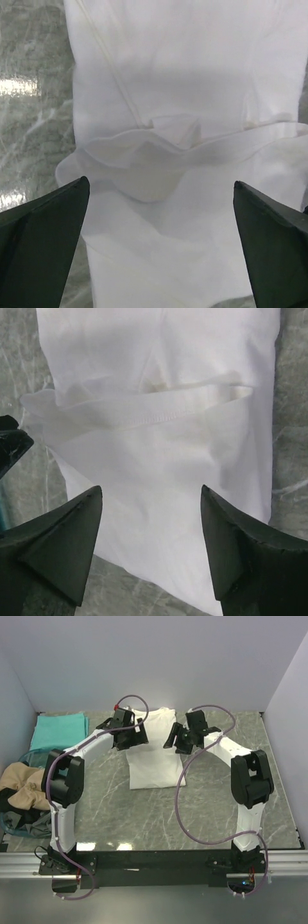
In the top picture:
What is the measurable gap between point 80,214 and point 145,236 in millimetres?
117

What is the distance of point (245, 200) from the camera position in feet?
0.404

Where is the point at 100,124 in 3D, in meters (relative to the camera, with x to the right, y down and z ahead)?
(-0.043, -0.024, 0.206)

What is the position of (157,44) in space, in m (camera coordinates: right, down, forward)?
(0.003, -0.090, 0.206)

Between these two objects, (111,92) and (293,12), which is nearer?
(111,92)

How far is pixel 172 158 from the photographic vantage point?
0.758ft

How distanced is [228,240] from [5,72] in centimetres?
26.3

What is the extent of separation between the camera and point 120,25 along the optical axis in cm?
19.4

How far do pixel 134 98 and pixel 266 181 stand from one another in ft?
0.541

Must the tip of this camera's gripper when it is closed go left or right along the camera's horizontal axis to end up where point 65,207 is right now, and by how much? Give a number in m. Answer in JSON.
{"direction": "left", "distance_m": 0.045}

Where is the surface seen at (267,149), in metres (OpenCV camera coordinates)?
(0.120, -0.005, 0.259)

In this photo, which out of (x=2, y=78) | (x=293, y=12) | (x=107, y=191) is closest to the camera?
(x=2, y=78)

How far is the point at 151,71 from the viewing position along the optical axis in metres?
0.210

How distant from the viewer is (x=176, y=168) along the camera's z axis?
0.235m

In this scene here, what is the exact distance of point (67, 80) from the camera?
19.2 centimetres

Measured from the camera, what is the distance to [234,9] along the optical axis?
0.724 feet

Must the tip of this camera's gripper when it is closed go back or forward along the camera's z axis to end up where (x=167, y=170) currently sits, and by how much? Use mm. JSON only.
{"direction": "forward", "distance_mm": 84}

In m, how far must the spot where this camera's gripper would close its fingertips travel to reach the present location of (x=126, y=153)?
0.075

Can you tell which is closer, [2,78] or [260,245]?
[260,245]

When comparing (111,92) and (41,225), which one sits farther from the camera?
(111,92)

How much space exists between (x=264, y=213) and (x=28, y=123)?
0.171m

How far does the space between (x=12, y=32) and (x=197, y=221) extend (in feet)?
0.737

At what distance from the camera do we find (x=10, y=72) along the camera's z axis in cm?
17.9

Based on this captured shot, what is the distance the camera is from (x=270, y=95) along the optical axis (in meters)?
0.254

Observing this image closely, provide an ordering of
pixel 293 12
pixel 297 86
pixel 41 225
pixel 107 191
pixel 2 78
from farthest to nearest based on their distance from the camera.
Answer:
pixel 297 86, pixel 293 12, pixel 107 191, pixel 2 78, pixel 41 225

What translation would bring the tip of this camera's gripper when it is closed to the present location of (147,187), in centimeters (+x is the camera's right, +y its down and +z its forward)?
(-0.9, 1.2, 8.2)

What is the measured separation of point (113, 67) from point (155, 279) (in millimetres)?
210
